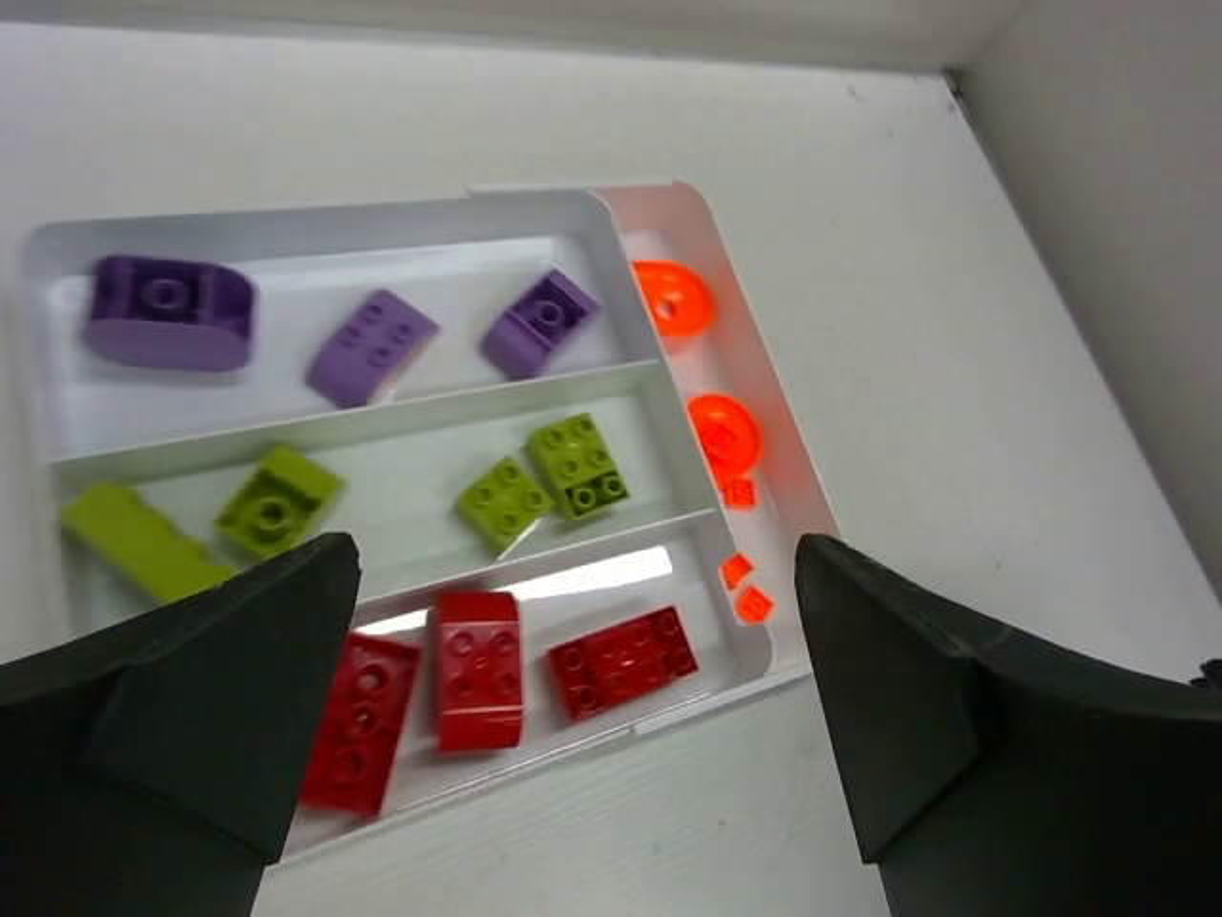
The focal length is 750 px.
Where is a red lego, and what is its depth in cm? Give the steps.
Location: (371, 692)
Endpoints: (338, 809), (386, 640)
Size in pixels = sqrt((386 - 338)^2 + (809 - 640)^2) = 176 px
Physical size: about 6.2 cm
Depth = focal length * physical size / size in pixels = 750 * 6.2 / 176 = 26.4 cm
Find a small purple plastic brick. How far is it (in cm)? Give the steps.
Location: (384, 335)
Endpoints: (331, 398), (408, 305)
Size in pixels = sqrt((408 - 331)^2 + (398 - 305)^2) = 121 px
Physical size: about 5.6 cm
Depth = focal length * physical size / size in pixels = 750 * 5.6 / 121 = 34.7 cm
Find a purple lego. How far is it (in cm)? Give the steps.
Location: (159, 314)
Endpoints: (165, 367), (175, 260)
Size in pixels = sqrt((175 - 165)^2 + (367 - 260)^2) = 107 px
Physical size: about 4.5 cm
Depth = focal length * physical size / size in pixels = 750 * 4.5 / 107 = 31.5 cm
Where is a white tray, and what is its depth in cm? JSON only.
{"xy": [180, 438], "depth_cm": 28.8}
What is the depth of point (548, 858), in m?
0.31
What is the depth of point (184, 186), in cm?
36.0
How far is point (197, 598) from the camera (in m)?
0.11
